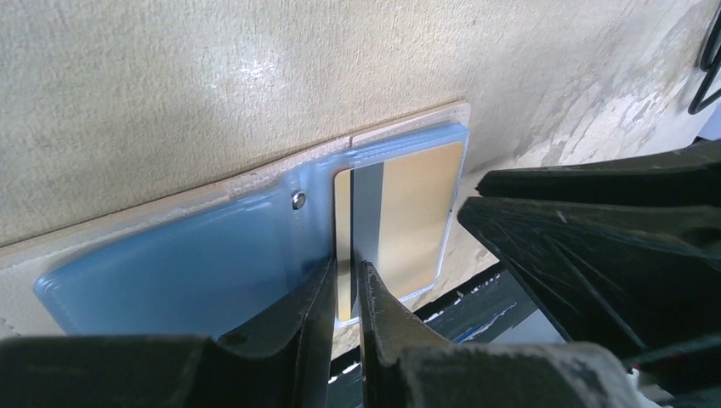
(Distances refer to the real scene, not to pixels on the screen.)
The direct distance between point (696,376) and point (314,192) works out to 14.0 centimeters.
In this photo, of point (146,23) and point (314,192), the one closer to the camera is point (146,23).
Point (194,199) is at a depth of 9.9 centimeters.
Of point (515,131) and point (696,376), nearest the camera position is point (696,376).
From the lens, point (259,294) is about 12.7 centimeters away.
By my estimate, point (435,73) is 13.0 centimeters from the camera.
